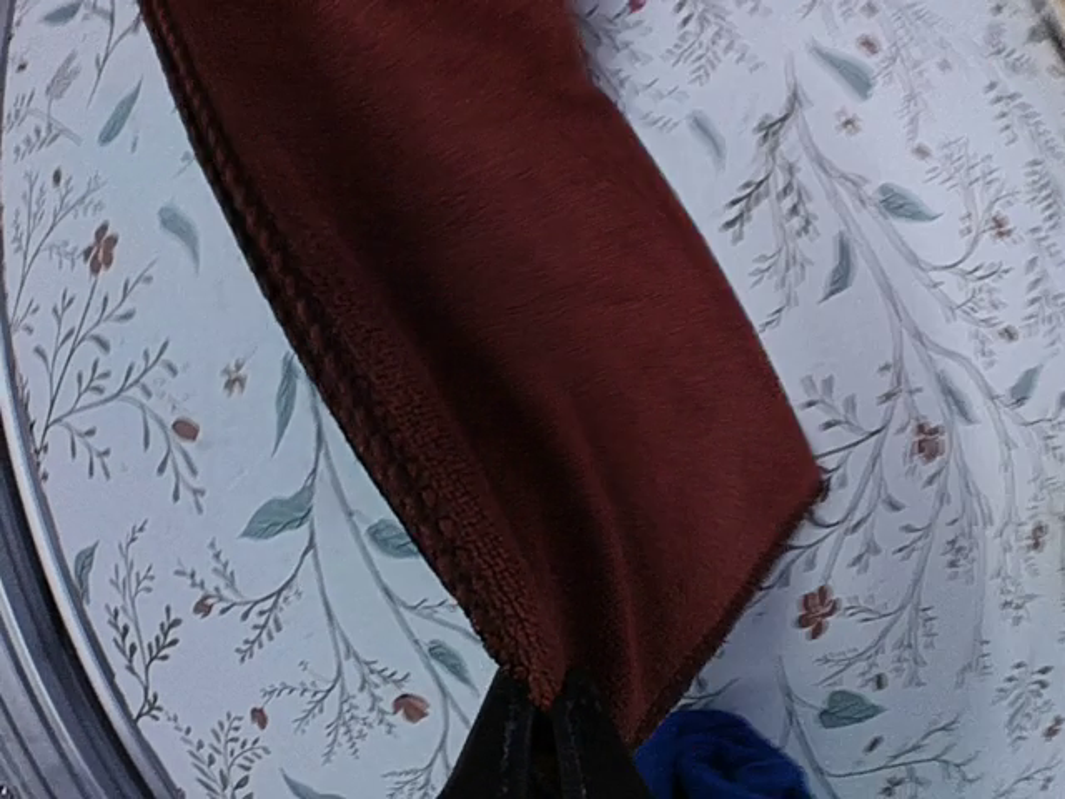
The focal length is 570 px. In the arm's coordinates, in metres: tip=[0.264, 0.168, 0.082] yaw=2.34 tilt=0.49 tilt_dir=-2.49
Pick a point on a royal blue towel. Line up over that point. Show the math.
Royal blue towel: at (704, 753)
Going straight down, the gripper lands at: (542, 685)
Offset right in the picture ≈ 0.053 m
Offset up in the picture ≈ -0.057 m
Picture right, in the arm's axes = (cos(yaw), sin(yaw)) = (cos(2.34), sin(2.34)) = (-0.696, 0.718)
Picture up, in the arm's axes = (-sin(yaw), cos(yaw)) = (-0.718, -0.696)
Move = offset right * picture right + offset up * picture up = 0.053 * (-0.696, 0.718) + (-0.057) * (-0.718, -0.696) = (0.004, 0.078) m
New position = tip + move = (0.264, 0.168) + (0.004, 0.078) = (0.268, 0.246) m
Length of the move = sqrt(0.004^2 + 0.078^2) = 0.078 m
Lined up before the move (within 0.02 m)? 0.078 >= 0.02, so no
